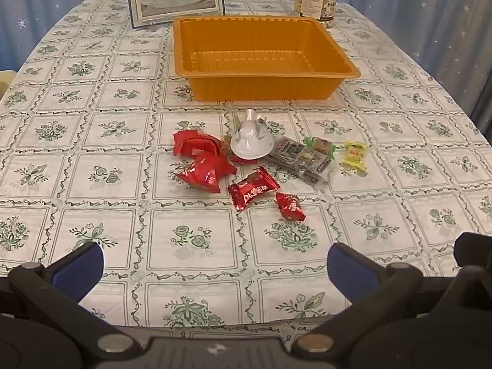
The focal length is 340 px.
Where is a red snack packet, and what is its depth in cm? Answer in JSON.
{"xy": [256, 183], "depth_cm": 36.4}
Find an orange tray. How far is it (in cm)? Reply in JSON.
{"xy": [236, 57], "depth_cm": 59.7}
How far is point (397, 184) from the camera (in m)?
0.386
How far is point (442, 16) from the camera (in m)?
1.012
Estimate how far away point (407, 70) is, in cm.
60.5
